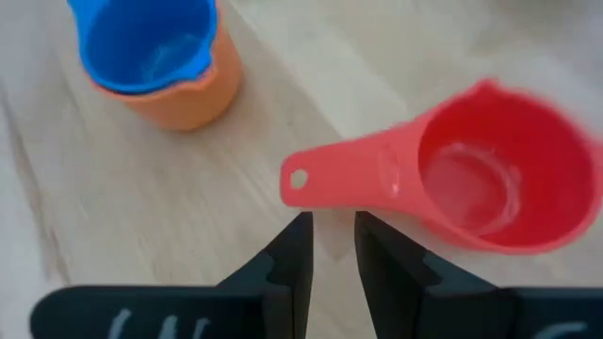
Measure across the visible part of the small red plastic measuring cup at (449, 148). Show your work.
Actual size ≈ 6.4 cm
Edge pixels: (431, 228), (463, 93)
Apparent size = sqrt((463 - 431)^2 + (228 - 93)^2) = 139 px
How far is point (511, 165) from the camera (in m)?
0.158
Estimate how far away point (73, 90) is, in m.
0.226
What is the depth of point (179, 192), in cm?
19.0
